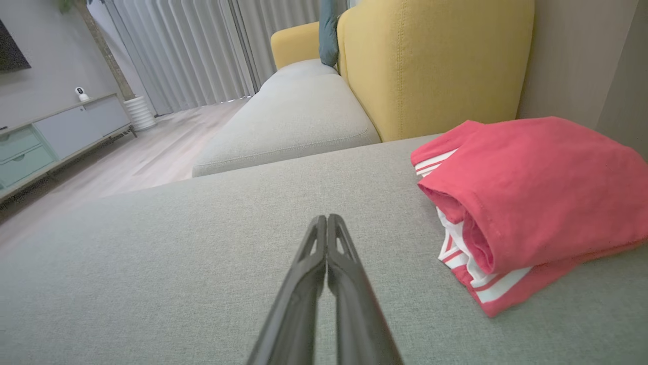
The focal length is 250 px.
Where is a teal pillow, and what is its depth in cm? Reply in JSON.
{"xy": [329, 49], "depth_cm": 168.6}
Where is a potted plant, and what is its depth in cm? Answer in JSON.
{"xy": [135, 104], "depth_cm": 287.9}
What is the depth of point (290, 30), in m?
2.51
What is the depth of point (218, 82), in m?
3.51
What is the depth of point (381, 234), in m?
0.27
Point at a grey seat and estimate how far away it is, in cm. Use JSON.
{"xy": [140, 284], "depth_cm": 28.3}
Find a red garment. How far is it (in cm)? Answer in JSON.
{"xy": [536, 186], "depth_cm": 20.2}
